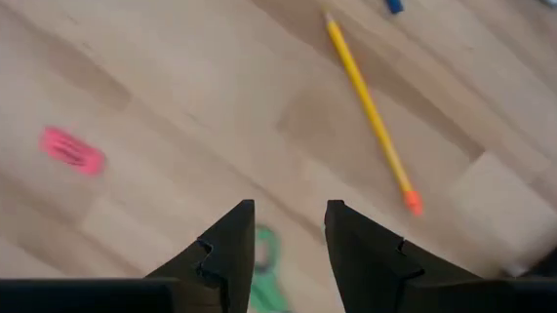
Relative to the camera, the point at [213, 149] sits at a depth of 25.9 centimeters.
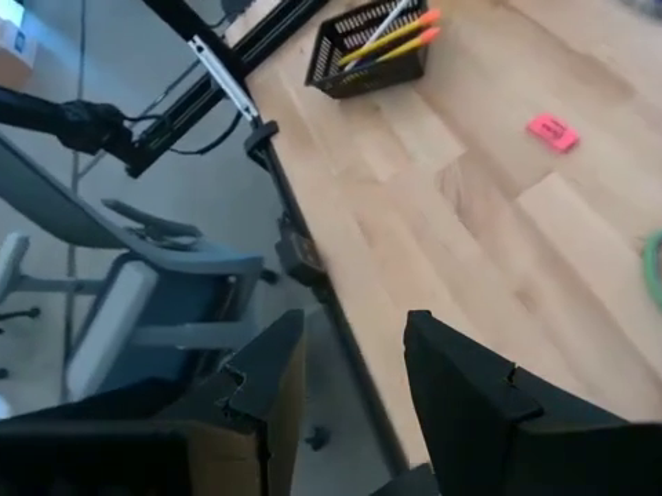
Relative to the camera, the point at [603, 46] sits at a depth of 43.4 centimeters.
